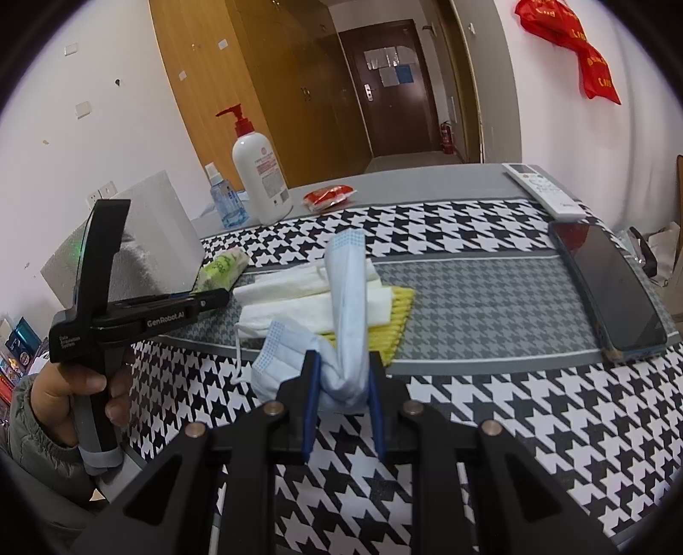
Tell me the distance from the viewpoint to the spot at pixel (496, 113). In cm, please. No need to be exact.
104 cm.
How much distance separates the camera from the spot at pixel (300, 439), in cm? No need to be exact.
7 cm.
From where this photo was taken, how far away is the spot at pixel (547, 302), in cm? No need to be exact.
15 cm.
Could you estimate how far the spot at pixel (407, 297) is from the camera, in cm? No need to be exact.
18 cm.
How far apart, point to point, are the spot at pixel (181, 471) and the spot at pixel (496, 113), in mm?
1724 mm.
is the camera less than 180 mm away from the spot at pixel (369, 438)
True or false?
True.
